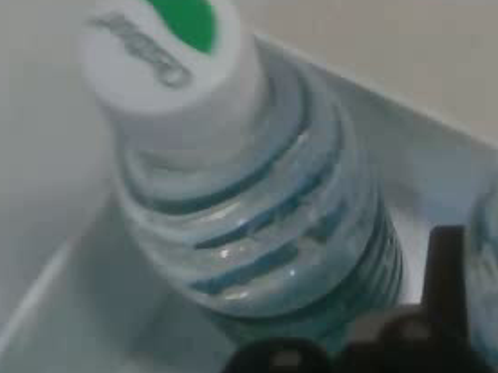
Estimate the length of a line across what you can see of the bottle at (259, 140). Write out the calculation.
Real size ≈ 5.5 cm
Opposite edges: (134, 235), (327, 90)
Apparent size = √((327 - 134)² + (235 - 90)²) = 241 px
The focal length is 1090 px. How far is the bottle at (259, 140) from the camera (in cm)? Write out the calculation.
Depth = focal length · real size / apparent size = 1090 · 5.5 / 241 = 24.9 cm
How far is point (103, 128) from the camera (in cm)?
41.5
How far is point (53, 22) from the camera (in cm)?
43.7
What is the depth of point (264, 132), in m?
0.228
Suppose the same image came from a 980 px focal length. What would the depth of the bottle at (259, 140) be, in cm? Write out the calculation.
Depth = focal length · real size / apparent size = 980 · 5.5 / 241 = 22.4 cm
